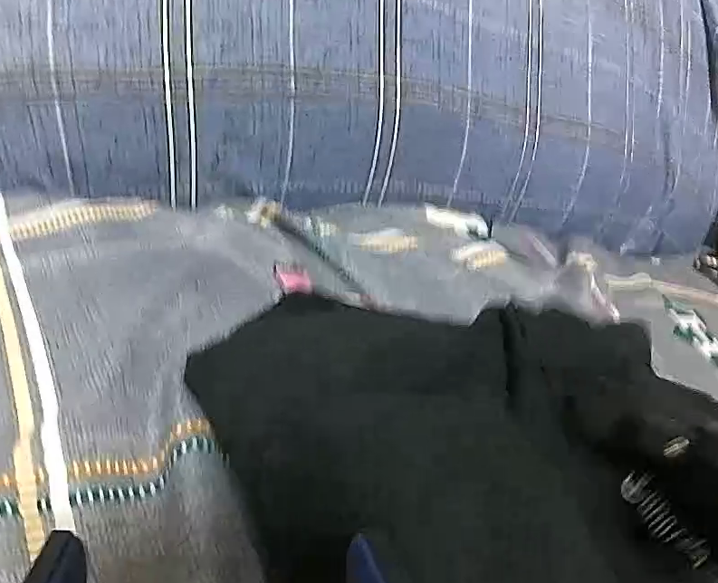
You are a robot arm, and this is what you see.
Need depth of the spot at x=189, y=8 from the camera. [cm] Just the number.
31.1
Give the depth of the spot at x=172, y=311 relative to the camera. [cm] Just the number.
24.8
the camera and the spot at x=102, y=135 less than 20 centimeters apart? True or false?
false
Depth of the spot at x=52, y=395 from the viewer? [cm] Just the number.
18.8
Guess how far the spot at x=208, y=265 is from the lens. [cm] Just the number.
28.8
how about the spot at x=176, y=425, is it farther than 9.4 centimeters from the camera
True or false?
true
